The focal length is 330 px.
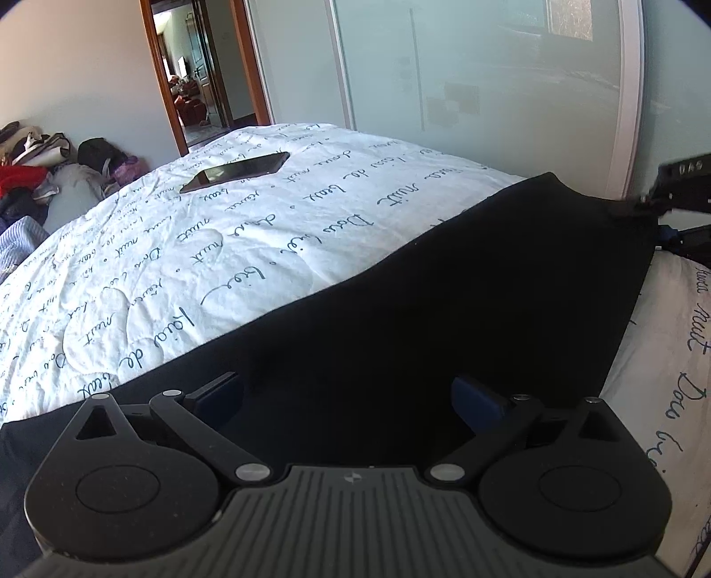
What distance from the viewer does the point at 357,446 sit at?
0.135 metres

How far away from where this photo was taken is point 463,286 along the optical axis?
0.188m

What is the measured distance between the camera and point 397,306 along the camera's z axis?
0.184 metres

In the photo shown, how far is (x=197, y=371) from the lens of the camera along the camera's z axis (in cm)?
16.3

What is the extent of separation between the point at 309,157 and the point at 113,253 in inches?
10.74

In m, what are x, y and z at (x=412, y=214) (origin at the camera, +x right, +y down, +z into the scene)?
(0.049, -0.066, 0.259)

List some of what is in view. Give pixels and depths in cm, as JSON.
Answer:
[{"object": "dark phone", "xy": [235, 171], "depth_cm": 42.2}, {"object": "open doorway", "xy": [200, 80], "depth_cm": 332.0}, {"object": "white quilted bed", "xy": [221, 245], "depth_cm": 27.4}]

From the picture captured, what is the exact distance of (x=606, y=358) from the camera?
5.33 inches

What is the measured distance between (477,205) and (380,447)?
0.657ft

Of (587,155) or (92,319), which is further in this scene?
(587,155)

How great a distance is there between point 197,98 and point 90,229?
4.235m

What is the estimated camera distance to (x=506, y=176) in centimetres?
29.9

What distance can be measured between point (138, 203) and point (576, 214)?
56.6 cm

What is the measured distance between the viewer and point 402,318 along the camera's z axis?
17.8cm

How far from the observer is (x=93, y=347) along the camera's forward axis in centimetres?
20.8

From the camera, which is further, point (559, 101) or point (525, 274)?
point (559, 101)

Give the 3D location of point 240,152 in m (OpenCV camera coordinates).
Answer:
(-0.183, -0.238, 0.491)

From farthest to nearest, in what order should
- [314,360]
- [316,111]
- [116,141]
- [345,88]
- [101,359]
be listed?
1. [116,141]
2. [316,111]
3. [345,88]
4. [101,359]
5. [314,360]
